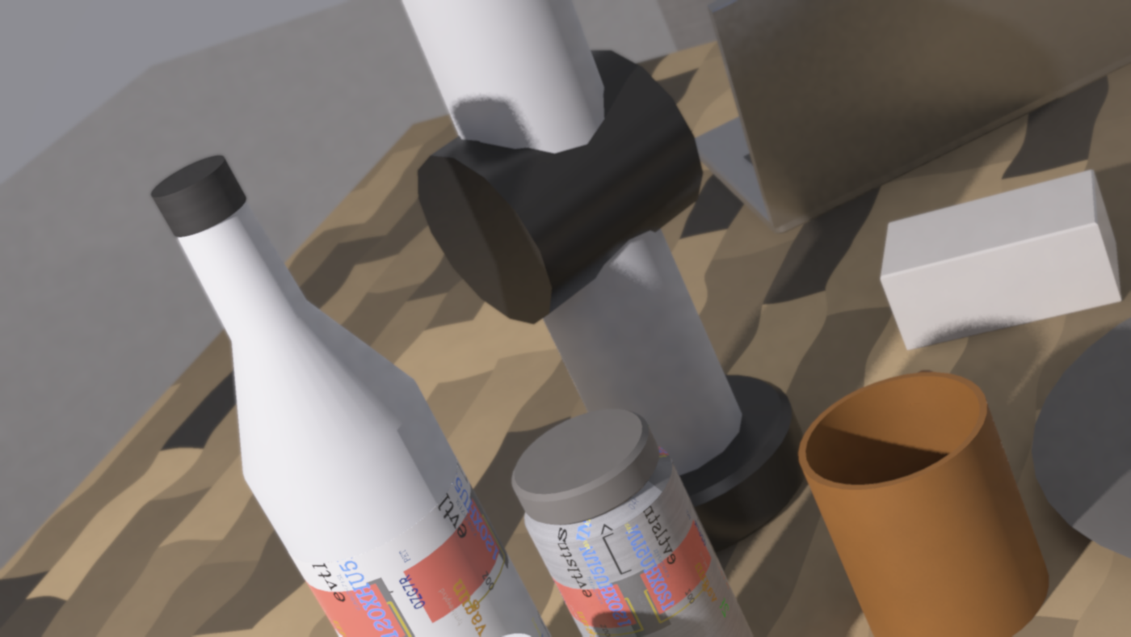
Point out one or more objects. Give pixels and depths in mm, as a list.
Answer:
- mug (928, 521): 637 mm
- bottle (342, 444): 611 mm

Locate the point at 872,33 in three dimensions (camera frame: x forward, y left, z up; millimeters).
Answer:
(986, -184, 170)

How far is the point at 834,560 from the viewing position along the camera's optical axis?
756mm

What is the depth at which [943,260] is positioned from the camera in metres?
0.855

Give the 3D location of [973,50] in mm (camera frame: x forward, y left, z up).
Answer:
(1024, -254, 167)

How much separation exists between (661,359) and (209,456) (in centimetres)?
47.6

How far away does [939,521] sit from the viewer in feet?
2.092

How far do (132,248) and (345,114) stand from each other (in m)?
0.730

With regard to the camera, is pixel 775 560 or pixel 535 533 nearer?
pixel 535 533

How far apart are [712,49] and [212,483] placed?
0.618 m

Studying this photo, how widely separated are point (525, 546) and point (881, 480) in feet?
0.760

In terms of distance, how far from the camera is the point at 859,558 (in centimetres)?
66.2

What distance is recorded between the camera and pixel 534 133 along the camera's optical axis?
0.724 metres

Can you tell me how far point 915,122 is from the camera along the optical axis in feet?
3.444

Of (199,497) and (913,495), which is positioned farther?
(199,497)

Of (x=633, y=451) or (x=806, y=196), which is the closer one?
(x=633, y=451)

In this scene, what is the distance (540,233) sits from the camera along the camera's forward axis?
71.8cm

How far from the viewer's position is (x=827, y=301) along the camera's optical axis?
3.189ft
